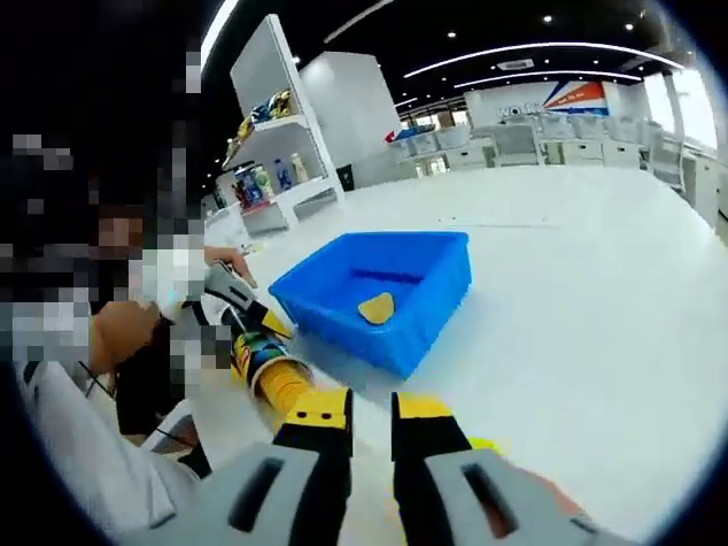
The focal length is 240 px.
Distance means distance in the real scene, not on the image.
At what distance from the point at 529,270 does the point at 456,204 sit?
360mm

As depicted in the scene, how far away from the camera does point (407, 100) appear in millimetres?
5063

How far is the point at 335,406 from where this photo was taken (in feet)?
0.287

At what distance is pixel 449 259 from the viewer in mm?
226

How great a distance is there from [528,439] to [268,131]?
1.341 m

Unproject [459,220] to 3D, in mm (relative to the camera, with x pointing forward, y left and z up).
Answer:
(483, -205, 114)

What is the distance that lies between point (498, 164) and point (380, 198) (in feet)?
5.502

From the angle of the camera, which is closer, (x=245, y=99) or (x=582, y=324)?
(x=582, y=324)

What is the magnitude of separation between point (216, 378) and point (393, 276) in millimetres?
333

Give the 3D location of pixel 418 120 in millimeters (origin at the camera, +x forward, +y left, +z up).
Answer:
(5423, -1399, 4087)

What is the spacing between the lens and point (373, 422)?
0.182 m

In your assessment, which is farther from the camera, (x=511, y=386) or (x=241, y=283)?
(x=241, y=283)

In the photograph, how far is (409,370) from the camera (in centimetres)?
21.0

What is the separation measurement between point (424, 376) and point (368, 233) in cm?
23.1

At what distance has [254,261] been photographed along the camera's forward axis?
82.6 centimetres

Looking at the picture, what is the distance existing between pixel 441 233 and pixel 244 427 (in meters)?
0.331

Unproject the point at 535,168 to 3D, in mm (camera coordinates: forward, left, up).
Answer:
(674, -633, 394)

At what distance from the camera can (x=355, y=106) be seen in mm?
2481

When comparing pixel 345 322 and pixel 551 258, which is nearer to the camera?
pixel 345 322

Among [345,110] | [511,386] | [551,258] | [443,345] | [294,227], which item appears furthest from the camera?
[345,110]

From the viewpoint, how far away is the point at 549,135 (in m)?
1.382

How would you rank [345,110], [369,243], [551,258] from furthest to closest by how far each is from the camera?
1. [345,110]
2. [369,243]
3. [551,258]

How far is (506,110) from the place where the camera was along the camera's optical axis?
553.0 centimetres
